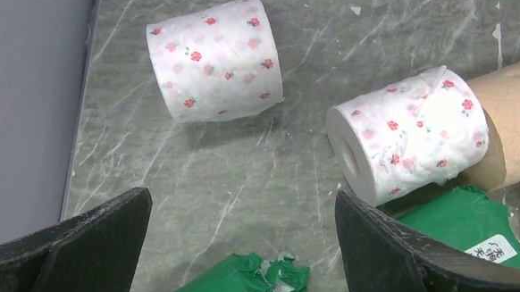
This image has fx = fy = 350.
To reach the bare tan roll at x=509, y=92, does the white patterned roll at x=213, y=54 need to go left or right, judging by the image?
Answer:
right
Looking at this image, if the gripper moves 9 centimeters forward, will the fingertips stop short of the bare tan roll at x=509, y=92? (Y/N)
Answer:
Y
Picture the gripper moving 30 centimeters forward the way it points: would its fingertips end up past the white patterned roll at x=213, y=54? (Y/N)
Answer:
Y
